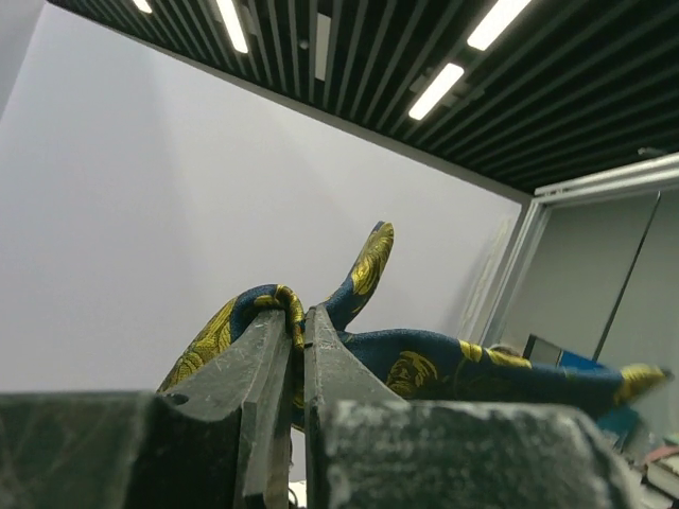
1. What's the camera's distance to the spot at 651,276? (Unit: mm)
Looking through the camera, the spot at 651,276 is about 3118 millimeters away.
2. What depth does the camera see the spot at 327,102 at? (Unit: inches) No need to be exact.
From where the picture was taken, the spot at 327,102 is about 165 inches away.
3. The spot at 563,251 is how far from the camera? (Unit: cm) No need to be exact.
From the lens, the spot at 563,251 is about 419 centimeters away.
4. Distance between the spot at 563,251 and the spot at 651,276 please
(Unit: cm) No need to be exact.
The actual distance between the spot at 563,251 and the spot at 651,276 is close to 109 centimeters.
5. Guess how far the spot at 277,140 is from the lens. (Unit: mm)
The camera is separated from the spot at 277,140 by 917 millimeters.
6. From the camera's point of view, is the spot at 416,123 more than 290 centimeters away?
yes
